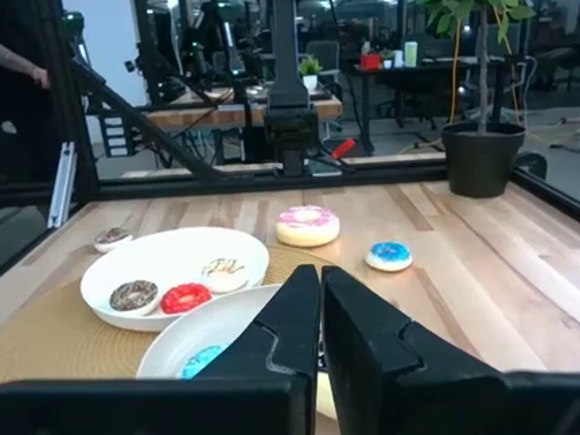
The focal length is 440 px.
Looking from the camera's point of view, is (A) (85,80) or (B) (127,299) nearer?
(B) (127,299)

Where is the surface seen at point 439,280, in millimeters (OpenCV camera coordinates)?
(154, 65, 453)

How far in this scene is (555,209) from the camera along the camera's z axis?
0.610m

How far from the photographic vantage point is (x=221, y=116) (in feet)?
5.416

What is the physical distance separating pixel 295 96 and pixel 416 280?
389 millimetres

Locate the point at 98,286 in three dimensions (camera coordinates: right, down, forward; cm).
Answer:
(-19.2, 6.9, 43.7)

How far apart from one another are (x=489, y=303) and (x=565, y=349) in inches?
2.99

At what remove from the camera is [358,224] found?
0.604m

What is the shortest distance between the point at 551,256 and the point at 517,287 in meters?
0.088

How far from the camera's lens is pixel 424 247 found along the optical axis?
0.525 meters

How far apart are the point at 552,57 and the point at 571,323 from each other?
4951 mm

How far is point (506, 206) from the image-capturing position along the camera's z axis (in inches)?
24.69

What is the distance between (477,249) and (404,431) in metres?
0.501

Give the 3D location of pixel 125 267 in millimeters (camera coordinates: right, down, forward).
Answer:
(-179, 54, 474)

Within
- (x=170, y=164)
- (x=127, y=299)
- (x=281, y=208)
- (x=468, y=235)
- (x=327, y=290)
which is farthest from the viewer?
(x=170, y=164)

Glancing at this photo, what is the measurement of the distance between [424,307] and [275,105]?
430 mm

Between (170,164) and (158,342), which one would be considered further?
(170,164)

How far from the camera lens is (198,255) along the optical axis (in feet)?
1.660

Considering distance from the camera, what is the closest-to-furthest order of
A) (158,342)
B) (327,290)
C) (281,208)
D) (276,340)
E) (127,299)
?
(276,340), (327,290), (158,342), (127,299), (281,208)

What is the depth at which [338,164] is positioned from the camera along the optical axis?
31.43 inches

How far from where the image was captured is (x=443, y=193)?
0.700 metres

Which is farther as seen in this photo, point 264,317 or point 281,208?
point 281,208

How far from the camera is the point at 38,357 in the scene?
36.1 centimetres
